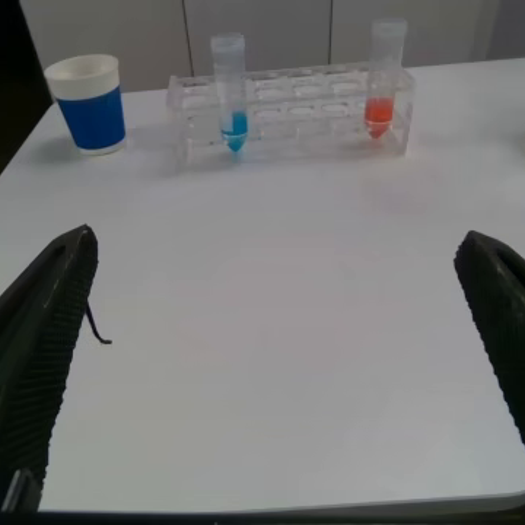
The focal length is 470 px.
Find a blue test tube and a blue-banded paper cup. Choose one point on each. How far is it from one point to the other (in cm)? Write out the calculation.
Blue test tube: pixel (226, 43), depth ≈ 43.2 cm
Blue-banded paper cup: pixel (83, 79), depth ≈ 47.4 cm
Offset across the image ≈ 14.6 cm
Depth offset = 47.4 - 43.2 = 4.2 cm
Distance = √(offset across the image² + depth offset²) = √(14.6² + 4.2²) = 15.2 cm
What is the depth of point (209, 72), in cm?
137.0
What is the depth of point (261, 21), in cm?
128.9
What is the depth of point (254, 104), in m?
0.46
